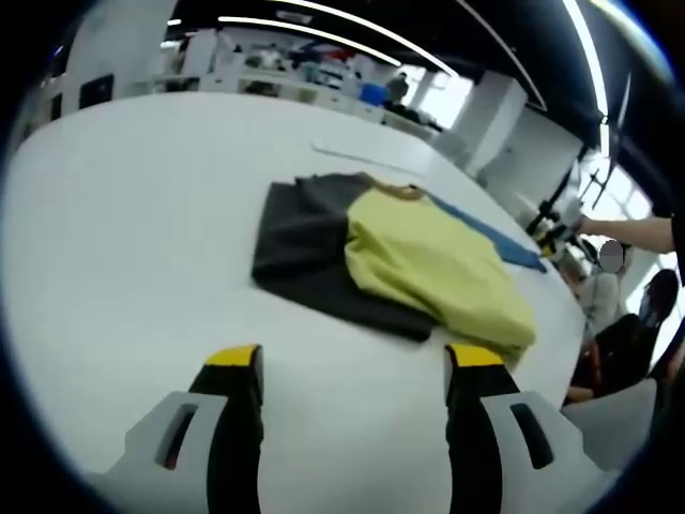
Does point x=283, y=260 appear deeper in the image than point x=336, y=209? Nope.
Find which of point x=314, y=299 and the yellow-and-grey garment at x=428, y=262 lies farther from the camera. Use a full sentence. Between point x=314, y=299 and the yellow-and-grey garment at x=428, y=262, the object deeper in the scene is the yellow-and-grey garment at x=428, y=262.
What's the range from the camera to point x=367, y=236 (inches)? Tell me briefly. Looking through the camera, point x=367, y=236 is about 8.5 inches away.
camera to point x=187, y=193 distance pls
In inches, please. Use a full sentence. From the viewpoint of this photo, point x=187, y=193 is 7.9 inches away.
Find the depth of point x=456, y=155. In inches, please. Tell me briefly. The distance from the camera to point x=456, y=155 is 92.1 inches.
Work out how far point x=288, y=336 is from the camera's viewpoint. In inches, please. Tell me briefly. The depth at point x=288, y=336 is 5.6 inches.
